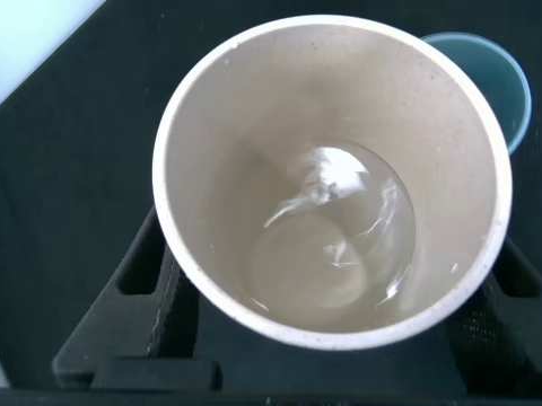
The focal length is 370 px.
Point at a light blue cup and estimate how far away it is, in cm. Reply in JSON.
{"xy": [491, 67], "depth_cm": 16.9}
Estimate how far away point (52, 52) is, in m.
0.382
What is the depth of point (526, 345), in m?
0.068
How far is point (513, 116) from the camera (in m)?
0.163
